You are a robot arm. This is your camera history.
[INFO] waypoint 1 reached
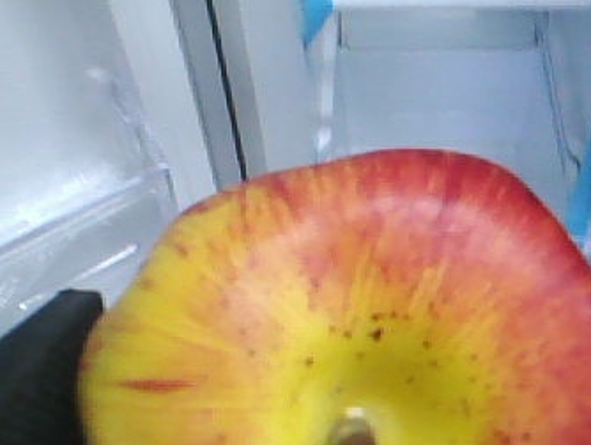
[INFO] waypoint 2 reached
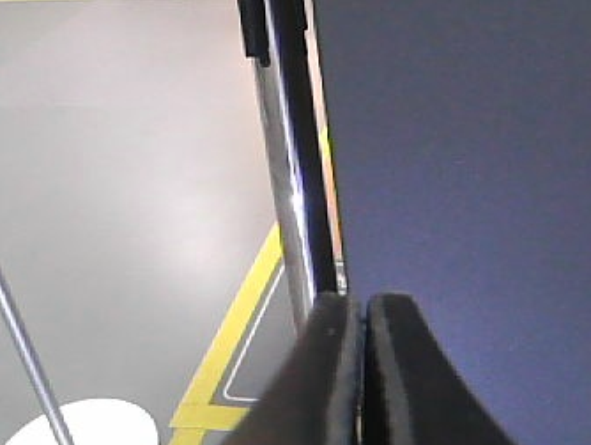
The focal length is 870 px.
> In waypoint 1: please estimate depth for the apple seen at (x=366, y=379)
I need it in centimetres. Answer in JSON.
{"answer_cm": 9.7}
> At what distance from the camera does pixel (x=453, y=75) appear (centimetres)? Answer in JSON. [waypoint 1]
{"answer_cm": 113.0}
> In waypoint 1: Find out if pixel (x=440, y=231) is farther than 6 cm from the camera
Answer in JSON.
{"answer": true}
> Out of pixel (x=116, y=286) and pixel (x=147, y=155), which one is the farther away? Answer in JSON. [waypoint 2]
{"answer": "pixel (x=147, y=155)"}
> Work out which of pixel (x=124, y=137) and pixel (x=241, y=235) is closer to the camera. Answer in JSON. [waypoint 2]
{"answer": "pixel (x=241, y=235)"}
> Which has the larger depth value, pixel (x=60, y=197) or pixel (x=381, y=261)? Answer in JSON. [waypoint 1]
{"answer": "pixel (x=60, y=197)"}
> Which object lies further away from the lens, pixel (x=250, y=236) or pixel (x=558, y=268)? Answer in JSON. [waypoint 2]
{"answer": "pixel (x=250, y=236)"}
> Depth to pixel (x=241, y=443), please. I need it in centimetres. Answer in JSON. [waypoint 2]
{"answer_cm": 8.3}
